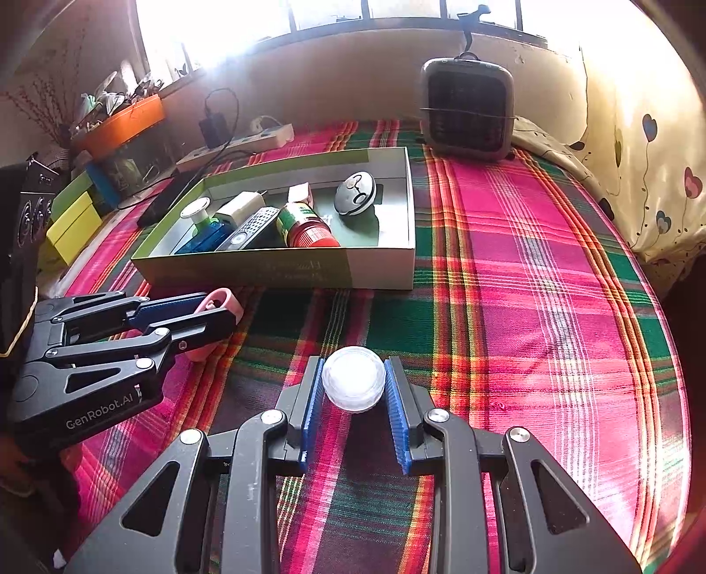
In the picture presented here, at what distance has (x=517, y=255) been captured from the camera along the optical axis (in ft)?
0.574

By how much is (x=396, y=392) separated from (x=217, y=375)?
11.2 centimetres

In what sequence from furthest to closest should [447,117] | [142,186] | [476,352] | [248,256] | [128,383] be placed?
1. [142,186]
2. [447,117]
3. [248,256]
4. [476,352]
5. [128,383]

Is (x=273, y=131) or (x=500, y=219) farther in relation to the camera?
(x=273, y=131)

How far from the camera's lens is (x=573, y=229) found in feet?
0.612

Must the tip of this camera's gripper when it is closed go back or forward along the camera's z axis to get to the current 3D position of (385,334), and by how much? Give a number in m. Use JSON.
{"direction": "forward", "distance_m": 0.020}

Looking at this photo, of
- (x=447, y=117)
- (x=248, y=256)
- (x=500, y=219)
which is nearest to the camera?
(x=248, y=256)

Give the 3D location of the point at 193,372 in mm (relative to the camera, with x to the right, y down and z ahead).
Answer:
(-101, 49, 148)

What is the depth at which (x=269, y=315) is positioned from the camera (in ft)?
0.557

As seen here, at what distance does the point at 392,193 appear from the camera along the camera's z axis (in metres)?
0.238

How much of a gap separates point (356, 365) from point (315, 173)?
21.9 centimetres

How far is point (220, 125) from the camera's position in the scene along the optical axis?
410 mm

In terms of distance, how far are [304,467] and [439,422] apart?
0.141ft

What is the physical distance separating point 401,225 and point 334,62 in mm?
411

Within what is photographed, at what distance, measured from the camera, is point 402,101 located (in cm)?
40.2

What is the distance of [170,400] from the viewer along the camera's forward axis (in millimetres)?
136

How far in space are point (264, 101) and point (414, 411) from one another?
0.599 meters

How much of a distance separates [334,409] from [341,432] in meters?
0.012

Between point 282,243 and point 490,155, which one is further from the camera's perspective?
point 490,155

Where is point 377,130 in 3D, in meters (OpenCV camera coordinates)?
(0.045, -0.280, 0.398)

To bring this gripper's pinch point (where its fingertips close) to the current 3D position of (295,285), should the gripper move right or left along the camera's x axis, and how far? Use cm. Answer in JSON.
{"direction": "left", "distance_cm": 3.8}

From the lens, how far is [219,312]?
13.8 centimetres

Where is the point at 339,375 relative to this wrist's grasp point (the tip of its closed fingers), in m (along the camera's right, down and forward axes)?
(-0.006, -0.004, -0.021)

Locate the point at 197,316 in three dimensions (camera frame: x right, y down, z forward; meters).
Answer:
(-0.082, 0.011, 0.127)

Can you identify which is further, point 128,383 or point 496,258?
point 496,258

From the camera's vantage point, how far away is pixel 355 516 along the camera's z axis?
91 millimetres

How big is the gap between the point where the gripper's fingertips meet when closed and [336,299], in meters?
0.055
